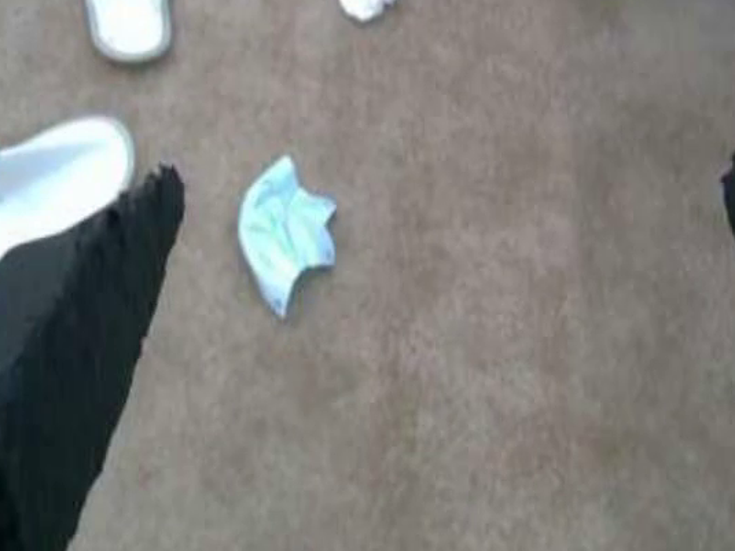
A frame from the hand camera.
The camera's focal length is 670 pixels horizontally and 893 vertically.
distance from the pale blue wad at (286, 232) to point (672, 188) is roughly 43.7 cm
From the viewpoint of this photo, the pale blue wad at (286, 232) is 63.1 cm away.
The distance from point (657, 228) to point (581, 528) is 28.8 cm.
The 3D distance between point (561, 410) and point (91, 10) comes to 61.0 cm.
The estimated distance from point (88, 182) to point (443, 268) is 34.0 cm.
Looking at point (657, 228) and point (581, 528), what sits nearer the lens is point (581, 528).
